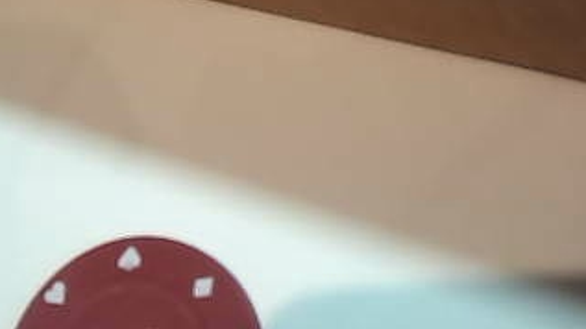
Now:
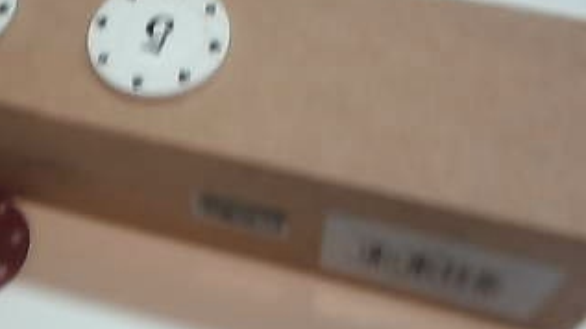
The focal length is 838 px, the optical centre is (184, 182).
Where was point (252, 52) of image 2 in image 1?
out of view
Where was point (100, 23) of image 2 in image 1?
out of view
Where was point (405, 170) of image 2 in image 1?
out of view
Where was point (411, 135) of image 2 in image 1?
out of view
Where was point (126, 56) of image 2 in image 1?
out of view
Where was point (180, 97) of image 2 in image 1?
out of view
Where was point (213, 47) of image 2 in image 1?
out of view
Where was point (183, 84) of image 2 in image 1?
out of view
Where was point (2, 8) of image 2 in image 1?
out of view
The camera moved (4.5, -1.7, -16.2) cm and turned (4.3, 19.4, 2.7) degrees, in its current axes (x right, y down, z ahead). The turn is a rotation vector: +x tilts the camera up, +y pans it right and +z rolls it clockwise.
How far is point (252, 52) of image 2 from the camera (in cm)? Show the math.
Match in image 1: out of view, so can't triangulate
Depth by eye ≈ 22.2 cm
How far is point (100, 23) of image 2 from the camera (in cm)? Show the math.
Match in image 1: out of view, so can't triangulate
Depth by eye ≈ 22.9 cm
